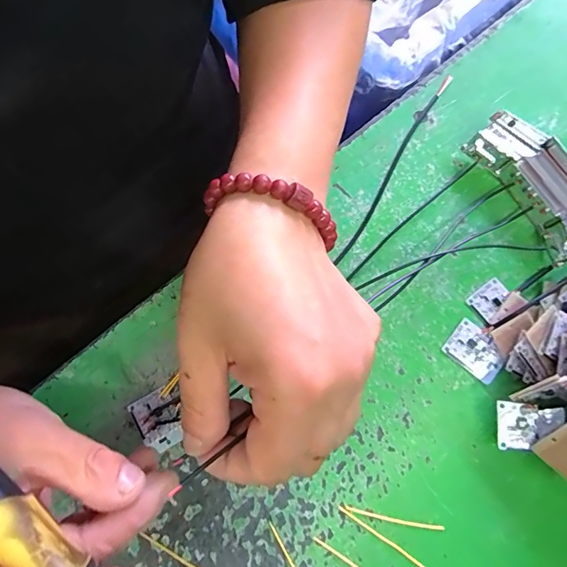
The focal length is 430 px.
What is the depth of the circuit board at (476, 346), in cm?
25.4
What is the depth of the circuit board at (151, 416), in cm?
25.2
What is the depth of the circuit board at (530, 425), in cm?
23.0
